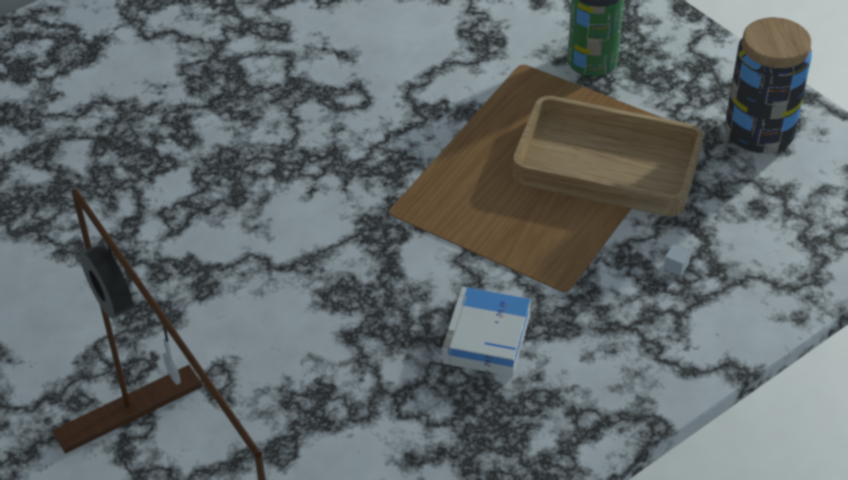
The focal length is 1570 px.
how far away is the jar at 768,84 from the box at 486,331
Give it in meters. Digits only.
0.46
What's the as-the-crow-flies distance from the block at 677,260 to the surface at 603,34? Give it in meters. Digits only.
0.35
Range to the box at 486,331? Give it in meters. Digits only.
1.70
Is the jar at 768,84 less than 3.3 m away from where the picture was taken?
yes
From the camera, how far is the block at 677,260? Give it in meters. Digits only.
1.77
Need depth of the surface at 218,319 from the camera. Give it in meters. Digits only.
1.75
